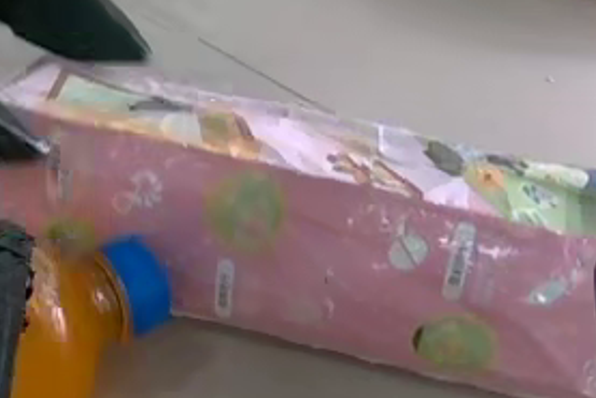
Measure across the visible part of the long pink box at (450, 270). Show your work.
Actual size ≈ 6.6 cm
Opposite edges: (431, 376), (473, 149)
Size in the image = √((473 - 431)² + (376 - 149)²) = 231 px
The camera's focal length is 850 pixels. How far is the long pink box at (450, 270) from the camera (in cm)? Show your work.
Depth = focal length × actual size / size in the image = 850 × 6.6 / 231 = 24.3 cm
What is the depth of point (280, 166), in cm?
23.2
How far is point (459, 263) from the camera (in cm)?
22.7
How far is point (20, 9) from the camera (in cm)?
29.5
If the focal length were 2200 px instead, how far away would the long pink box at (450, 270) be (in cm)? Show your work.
Depth = focal length × actual size / size in the image = 2200 × 6.6 / 231 = 62.9 cm
